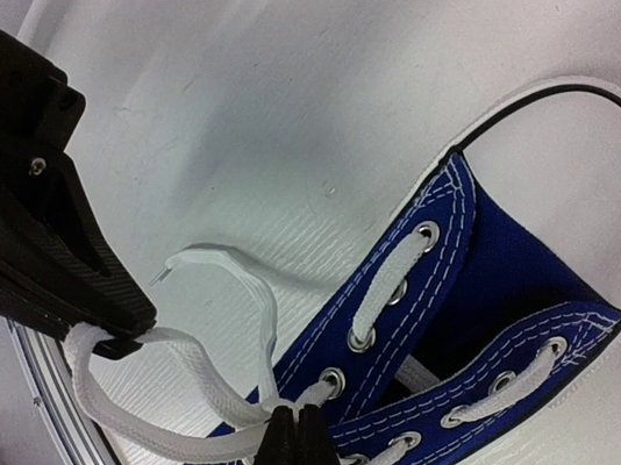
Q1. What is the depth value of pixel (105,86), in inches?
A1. 10.5in.

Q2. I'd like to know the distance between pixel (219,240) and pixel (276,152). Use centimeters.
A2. 5.5cm.

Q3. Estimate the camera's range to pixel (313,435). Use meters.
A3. 0.076m.

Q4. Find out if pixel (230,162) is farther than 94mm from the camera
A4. Yes.

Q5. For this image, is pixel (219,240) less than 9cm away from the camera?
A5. No.

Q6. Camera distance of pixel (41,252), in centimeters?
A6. 7.6cm.

